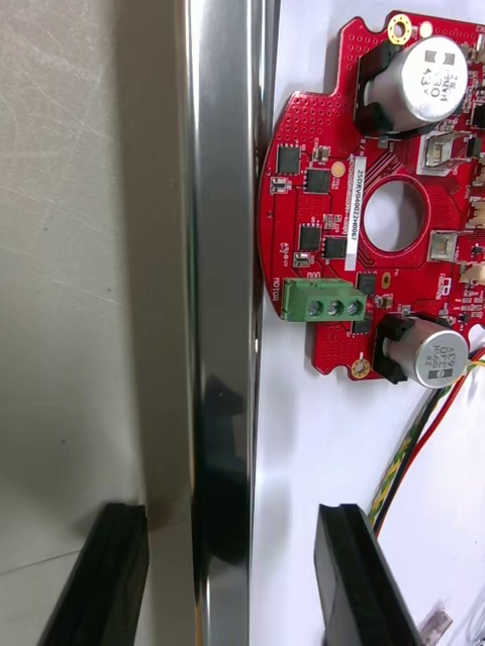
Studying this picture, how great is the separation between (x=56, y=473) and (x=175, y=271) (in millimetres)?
54

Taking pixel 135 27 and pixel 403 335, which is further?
pixel 403 335

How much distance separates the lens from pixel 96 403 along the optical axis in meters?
0.09

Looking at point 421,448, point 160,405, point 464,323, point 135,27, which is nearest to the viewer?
point 135,27

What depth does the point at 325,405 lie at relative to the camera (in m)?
0.12

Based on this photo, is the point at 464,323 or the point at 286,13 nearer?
the point at 286,13

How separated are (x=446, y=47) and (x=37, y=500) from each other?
0.435 ft

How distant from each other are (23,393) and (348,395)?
0.299 ft

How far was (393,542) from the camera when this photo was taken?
0.16 m

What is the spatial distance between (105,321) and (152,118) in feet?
0.15

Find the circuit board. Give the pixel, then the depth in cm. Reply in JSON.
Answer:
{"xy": [373, 232], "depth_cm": 11.0}

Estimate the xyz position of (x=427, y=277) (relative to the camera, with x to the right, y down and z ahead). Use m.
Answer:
(0.056, -0.013, 0.114)

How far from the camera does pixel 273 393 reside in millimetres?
114

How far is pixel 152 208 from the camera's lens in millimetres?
87

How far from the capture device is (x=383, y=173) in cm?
10.2

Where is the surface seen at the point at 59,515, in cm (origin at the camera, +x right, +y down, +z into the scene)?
(-4.2, 4.6, 9.4)

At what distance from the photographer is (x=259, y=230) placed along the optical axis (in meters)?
0.10

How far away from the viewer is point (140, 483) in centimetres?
10.3
